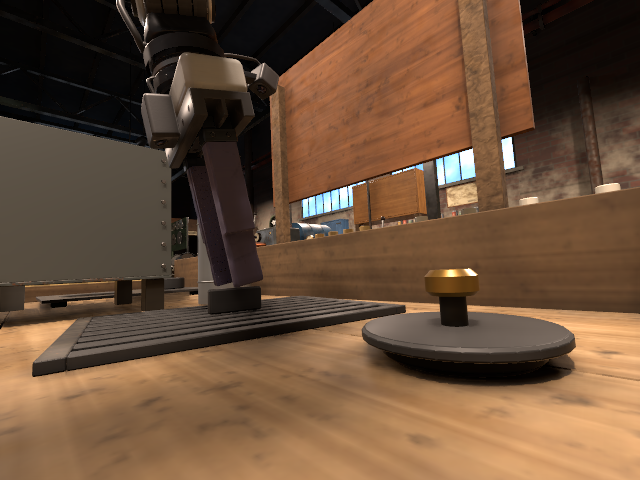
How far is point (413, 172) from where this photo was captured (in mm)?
2328

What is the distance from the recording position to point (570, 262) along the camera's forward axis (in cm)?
24.7

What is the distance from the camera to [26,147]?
318mm

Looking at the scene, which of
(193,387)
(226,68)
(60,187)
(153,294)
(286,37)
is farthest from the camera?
(286,37)

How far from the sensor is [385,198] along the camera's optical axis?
8.214ft

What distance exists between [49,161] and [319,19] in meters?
6.959

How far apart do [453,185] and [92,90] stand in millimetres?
8440

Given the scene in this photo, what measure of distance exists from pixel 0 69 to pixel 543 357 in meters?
10.590

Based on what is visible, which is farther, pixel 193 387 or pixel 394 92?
pixel 394 92

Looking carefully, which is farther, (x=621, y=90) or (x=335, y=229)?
(x=335, y=229)

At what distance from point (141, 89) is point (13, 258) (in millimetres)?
9458

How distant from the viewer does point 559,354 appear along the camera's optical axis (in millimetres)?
105

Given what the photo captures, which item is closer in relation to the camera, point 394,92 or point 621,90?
point 394,92

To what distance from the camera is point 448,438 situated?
74 mm

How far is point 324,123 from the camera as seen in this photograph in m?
0.516

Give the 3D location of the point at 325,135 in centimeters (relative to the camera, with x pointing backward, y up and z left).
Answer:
(-51.4, 17.5, -0.9)

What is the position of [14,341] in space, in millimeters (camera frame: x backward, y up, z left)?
(-227, -75, 226)

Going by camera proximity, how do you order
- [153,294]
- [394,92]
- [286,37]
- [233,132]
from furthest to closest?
[286,37] > [394,92] > [153,294] > [233,132]

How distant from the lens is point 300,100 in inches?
22.23

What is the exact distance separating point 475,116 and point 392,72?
0.153m

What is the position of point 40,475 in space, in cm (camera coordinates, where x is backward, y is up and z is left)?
(-6.8, -5.2, 6.1)

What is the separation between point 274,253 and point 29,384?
16.43 inches

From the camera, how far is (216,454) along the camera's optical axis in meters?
0.072
